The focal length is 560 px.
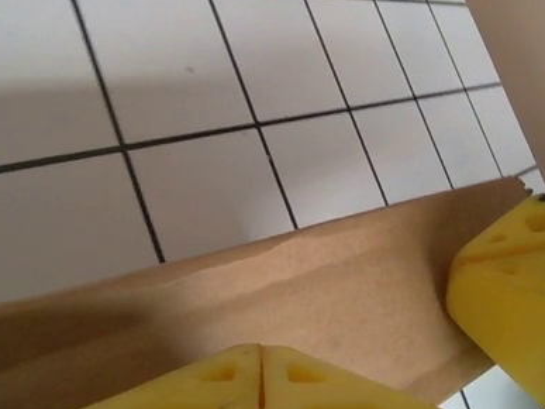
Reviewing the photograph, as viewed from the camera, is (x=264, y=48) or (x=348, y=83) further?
(x=348, y=83)

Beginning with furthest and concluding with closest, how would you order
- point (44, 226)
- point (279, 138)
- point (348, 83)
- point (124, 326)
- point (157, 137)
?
point (348, 83), point (279, 138), point (157, 137), point (44, 226), point (124, 326)

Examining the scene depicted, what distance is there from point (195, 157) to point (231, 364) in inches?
9.55

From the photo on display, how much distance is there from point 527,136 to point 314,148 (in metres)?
0.412

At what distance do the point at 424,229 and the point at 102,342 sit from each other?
0.320ft

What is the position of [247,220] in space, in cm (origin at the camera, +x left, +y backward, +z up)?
(1.5, -32.9, -0.9)

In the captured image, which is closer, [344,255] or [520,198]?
[344,255]

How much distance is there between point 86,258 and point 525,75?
1.967 ft

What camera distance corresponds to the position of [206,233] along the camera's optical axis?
1.010ft

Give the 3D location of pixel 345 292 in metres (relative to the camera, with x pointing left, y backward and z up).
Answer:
(-0.016, -0.128, -0.020)

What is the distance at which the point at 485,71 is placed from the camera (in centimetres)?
61.3

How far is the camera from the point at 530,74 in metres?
0.670

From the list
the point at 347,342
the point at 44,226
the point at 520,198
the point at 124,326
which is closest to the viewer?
the point at 124,326

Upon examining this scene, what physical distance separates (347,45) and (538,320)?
35.5 cm

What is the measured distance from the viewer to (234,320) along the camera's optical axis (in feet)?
0.349

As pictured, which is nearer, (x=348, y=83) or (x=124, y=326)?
(x=124, y=326)

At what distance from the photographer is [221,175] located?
327 millimetres

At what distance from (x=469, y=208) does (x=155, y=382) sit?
127mm

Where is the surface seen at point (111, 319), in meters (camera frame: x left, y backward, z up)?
(0.026, -0.090, -0.018)

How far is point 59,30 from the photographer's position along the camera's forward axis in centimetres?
28.2

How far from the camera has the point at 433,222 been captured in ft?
0.523

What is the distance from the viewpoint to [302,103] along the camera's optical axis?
39.3cm

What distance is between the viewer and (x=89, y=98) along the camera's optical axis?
0.930ft
